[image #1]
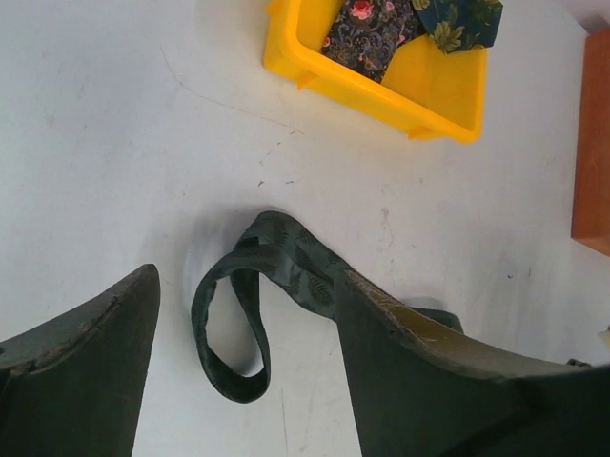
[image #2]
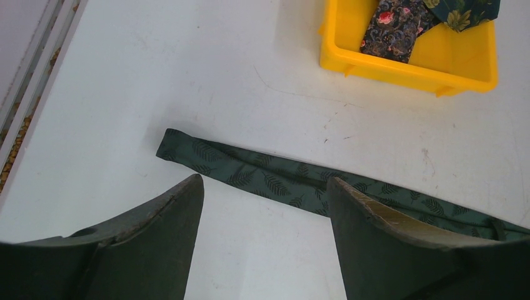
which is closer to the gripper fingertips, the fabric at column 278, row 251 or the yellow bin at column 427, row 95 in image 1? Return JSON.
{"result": "fabric"}

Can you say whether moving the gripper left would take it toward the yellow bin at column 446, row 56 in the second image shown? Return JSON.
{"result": false}

